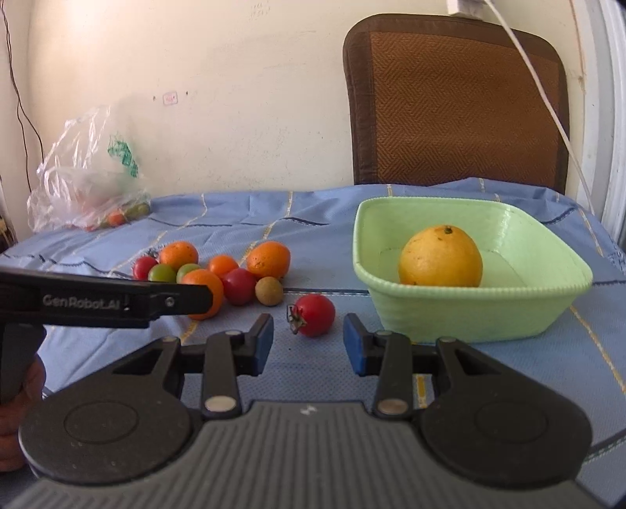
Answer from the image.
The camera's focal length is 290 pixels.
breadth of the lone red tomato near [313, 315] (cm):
3.0
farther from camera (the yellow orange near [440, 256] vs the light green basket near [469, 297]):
yellow orange
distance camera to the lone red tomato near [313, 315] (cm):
17.8
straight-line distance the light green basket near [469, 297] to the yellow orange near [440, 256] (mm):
48
